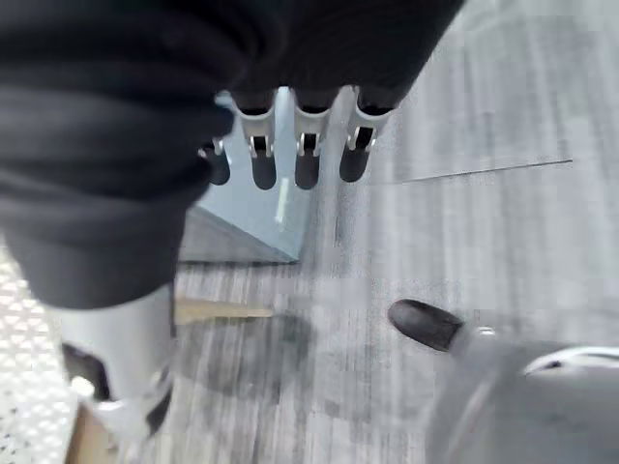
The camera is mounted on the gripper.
Question: Give me the depth of pixel (534, 121).
Answer: 54 centimetres

Question: Is pixel (219, 429) nearer to the point the photo was taken from than pixel (552, 108)? True or false?
Answer: False

Question: What is the depth separation between pixel (537, 256) and pixel (387, 199), the farther of the two?
Answer: 12 centimetres

Question: Does pixel (161, 329) appear deeper in the image than pixel (403, 368)? True or false?
Answer: False

